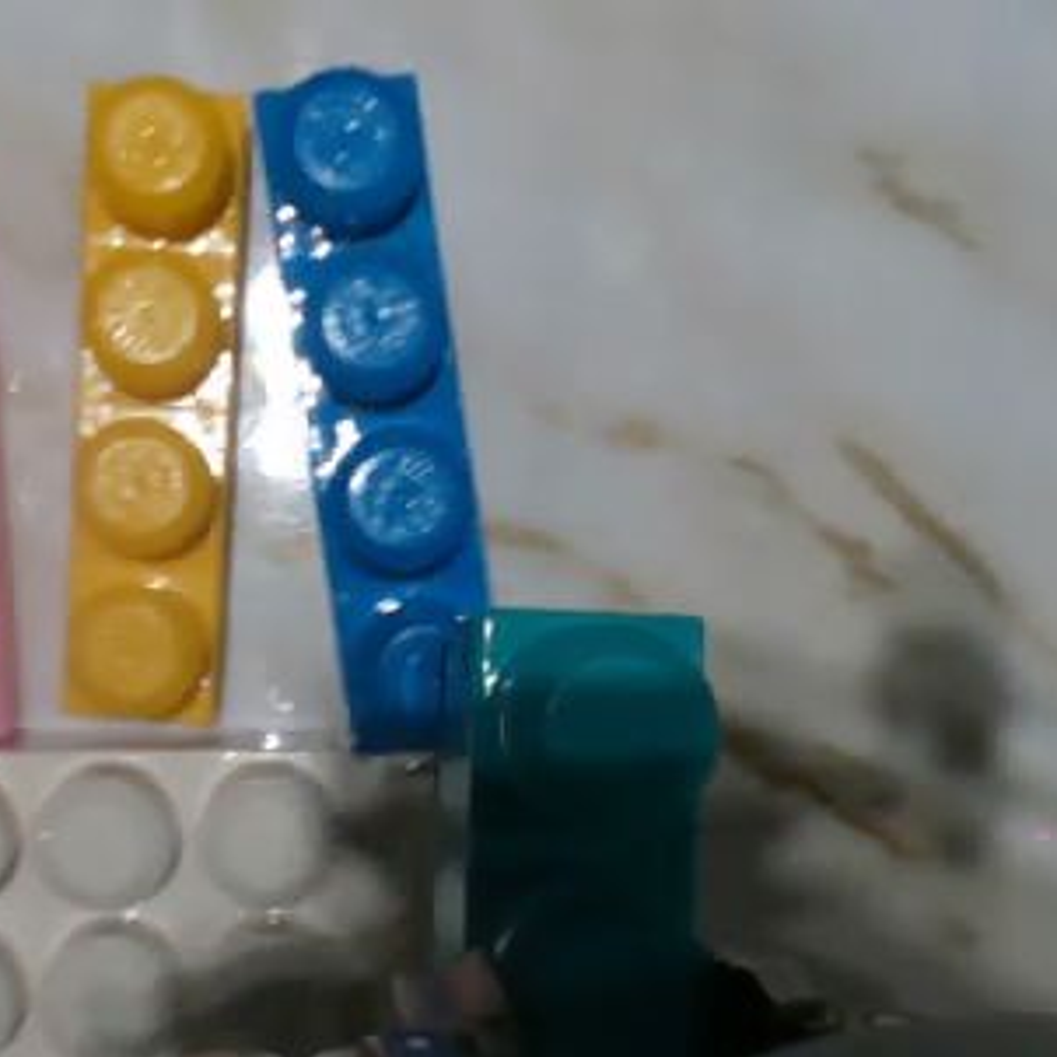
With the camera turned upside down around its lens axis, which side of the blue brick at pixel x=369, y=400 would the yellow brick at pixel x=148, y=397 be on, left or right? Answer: Right.
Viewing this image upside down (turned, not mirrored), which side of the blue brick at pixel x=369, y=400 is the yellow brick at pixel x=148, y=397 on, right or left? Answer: Right.
